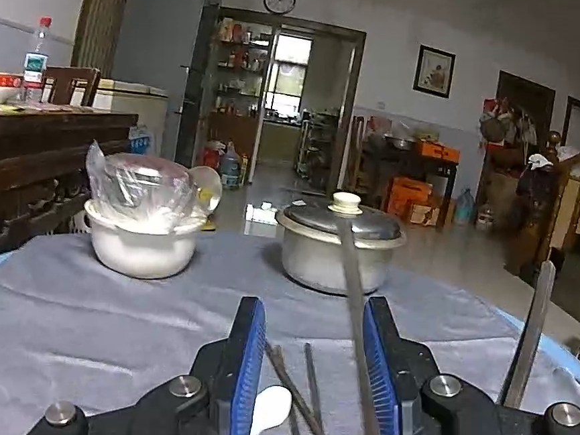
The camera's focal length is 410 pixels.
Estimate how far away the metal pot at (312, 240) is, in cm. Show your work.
Real size ≈ 19.8 cm
Opposite edges: (281, 250), (405, 236)
Size in the image = sqrt((405 - 281)^2 + (250 - 236)^2) = 125 px
Distance = focal length * real size / size in the image = 410 * 19.8 / 125 = 64.9 cm
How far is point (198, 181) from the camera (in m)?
2.727
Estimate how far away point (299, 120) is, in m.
5.151
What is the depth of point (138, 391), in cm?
31.6
